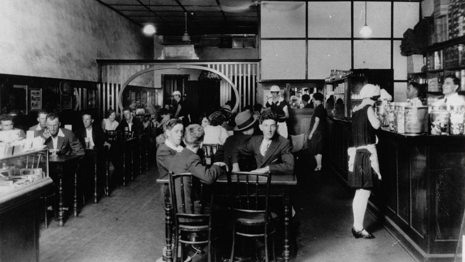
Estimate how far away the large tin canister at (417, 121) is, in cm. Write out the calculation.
Opposite edges: (416, 106), (416, 134)
Real size ≈ 27.4 cm
Apparent size = 134 - 106 = 28 px
Focal length ≈ 400 px
Depth = focal length · real size / apparent size = 400 · 27.4 / 28 = 391.4 cm
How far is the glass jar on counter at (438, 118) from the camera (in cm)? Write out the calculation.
Opposite edges: (438, 105), (438, 135)
Real size ≈ 28.7 cm
Apparent size = 135 - 105 = 30 px
Depth = focal length · real size / apparent size = 400 · 28.7 / 30 = 382.7 cm
